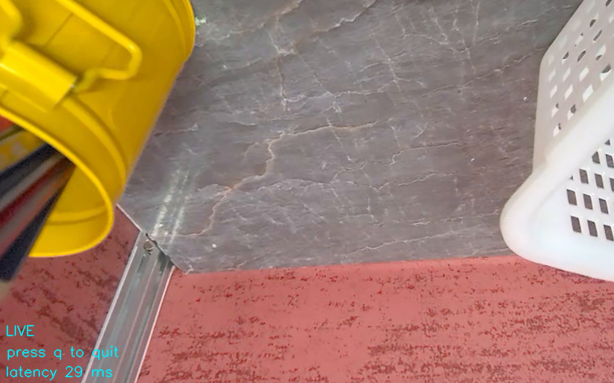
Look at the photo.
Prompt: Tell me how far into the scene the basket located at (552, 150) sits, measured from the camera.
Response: 149 mm

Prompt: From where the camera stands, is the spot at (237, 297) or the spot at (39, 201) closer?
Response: the spot at (39, 201)

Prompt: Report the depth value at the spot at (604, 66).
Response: 147 mm

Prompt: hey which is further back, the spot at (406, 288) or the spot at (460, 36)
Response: the spot at (406, 288)

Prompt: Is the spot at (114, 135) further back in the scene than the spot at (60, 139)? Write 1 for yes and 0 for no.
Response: 1

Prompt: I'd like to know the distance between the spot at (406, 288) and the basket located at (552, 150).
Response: 313 mm

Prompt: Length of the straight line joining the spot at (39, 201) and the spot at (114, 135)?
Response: 37 mm

